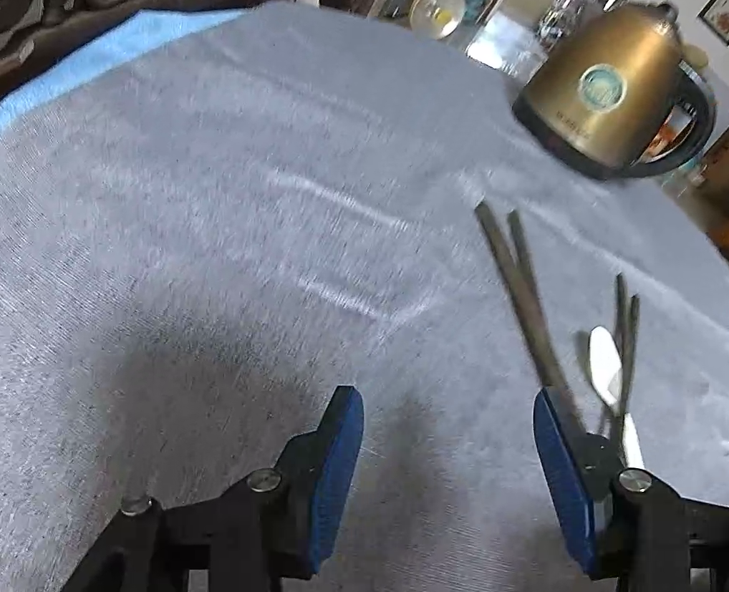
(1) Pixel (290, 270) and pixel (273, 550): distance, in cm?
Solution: 15.6 cm
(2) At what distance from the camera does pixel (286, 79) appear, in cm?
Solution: 31.8 cm
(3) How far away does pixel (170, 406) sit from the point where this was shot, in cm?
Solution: 15.2 cm
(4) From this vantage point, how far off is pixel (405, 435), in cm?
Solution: 18.1 cm
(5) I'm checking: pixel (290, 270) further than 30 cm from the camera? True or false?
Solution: false
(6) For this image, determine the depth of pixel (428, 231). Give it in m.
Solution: 0.269 m
